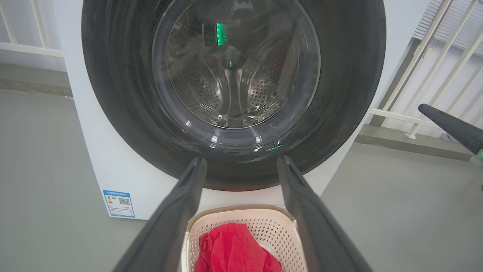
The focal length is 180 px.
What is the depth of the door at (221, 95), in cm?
30.8
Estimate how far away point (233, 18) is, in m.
0.298
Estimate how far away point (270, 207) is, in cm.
50.7
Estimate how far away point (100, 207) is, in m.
0.549
